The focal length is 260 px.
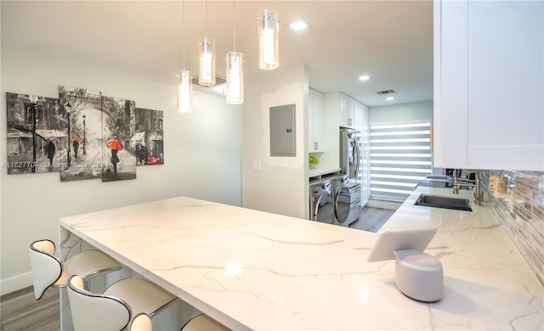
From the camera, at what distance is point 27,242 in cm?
250

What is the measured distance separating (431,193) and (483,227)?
4.19 feet

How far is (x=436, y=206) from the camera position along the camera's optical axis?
79.2 inches

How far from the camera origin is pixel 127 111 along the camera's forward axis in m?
3.19

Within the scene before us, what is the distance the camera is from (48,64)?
101 inches

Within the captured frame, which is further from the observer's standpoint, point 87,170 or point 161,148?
point 161,148

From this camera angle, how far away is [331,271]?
0.96 metres

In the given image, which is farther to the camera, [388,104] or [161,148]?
[388,104]

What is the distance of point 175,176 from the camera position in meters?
3.76

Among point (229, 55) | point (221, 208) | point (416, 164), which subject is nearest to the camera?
point (229, 55)

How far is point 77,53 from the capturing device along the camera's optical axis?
99.5 inches

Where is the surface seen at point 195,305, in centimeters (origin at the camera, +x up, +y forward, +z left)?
(-44, 82, 24)

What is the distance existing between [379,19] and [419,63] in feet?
4.27

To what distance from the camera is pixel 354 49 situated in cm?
253

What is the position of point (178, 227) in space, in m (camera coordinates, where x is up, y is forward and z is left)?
(-0.37, 1.55, 0.56)

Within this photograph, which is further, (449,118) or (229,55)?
(229,55)

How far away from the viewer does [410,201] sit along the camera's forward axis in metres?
2.25

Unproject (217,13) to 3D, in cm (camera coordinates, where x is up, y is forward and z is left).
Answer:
(108, 183, 39)

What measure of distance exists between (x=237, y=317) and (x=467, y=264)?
883 millimetres

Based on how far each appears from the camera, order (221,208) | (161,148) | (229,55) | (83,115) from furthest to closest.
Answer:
1. (161,148)
2. (83,115)
3. (221,208)
4. (229,55)

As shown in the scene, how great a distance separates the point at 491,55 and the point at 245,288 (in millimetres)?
925

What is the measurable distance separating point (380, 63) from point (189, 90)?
2.23 m

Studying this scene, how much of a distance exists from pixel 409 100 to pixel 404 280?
518 centimetres
